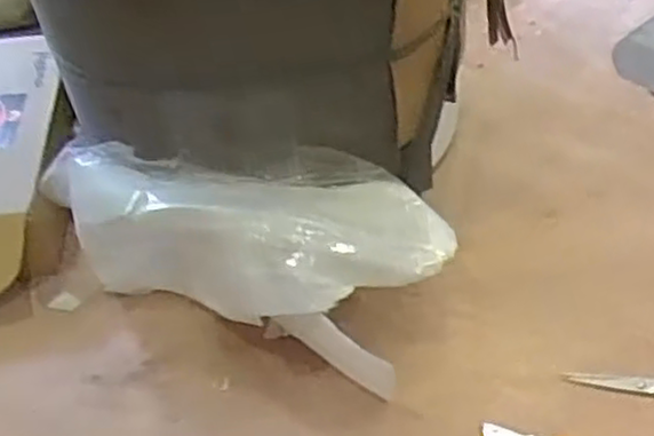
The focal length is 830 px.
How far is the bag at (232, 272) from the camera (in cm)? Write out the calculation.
Opposite edges: (75, 139), (428, 277)
Real size ≈ 31.0 cm
Size in pixels = √((428 - 75)² + (277 - 139)²) = 379 px
Depth = focal length · real size / size in pixels = 830 · 31.0 / 379 = 67.9 cm
